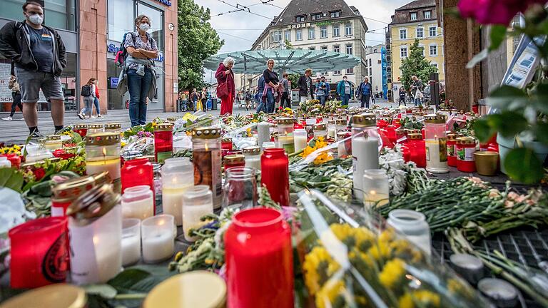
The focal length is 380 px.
From the camera's viewpoint, the farther of the candle with gold lid at pixel (104,156) and the red candle in glass jar at pixel (38,252) is the candle with gold lid.
The glass votive jar at pixel (95,236) appears at a camera distance of 52.6 cm.
Looking at the gold metal lid at pixel (93,204) and the surface at (241,258), what sits nearer the lens is the surface at (241,258).
Along the camera's viewing axis, the surface at (95,250) is 52.3 cm out.
In camera coordinates, the surface at (275,229) has a depth of 44.7 cm.
